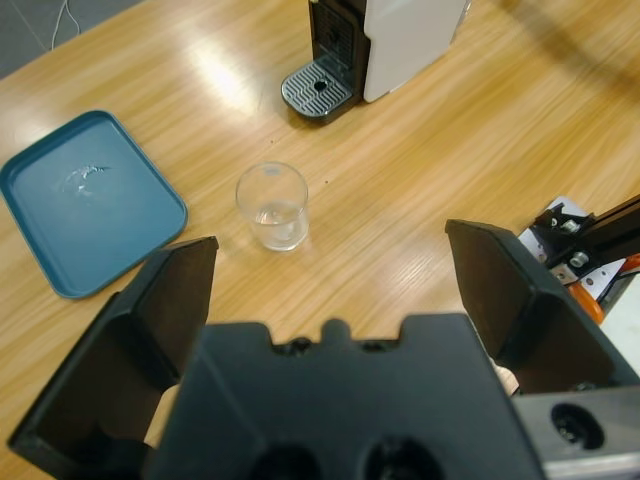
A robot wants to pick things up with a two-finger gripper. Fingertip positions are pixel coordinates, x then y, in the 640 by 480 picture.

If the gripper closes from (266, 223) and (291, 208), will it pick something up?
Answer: No

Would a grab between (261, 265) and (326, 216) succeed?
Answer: No

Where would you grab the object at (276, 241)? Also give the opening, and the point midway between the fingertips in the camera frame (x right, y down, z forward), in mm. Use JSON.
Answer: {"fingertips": [[242, 226], [313, 207]], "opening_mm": 90, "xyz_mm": [-60, -52, 366]}

